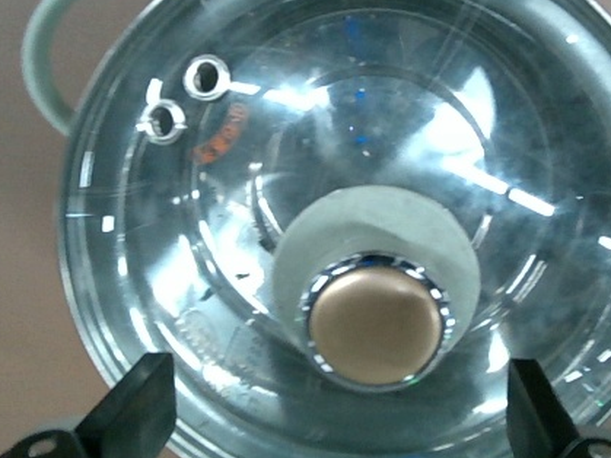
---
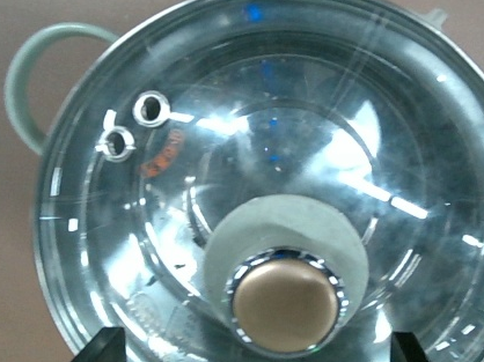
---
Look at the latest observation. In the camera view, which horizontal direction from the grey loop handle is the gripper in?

right

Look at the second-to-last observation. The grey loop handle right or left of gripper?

left

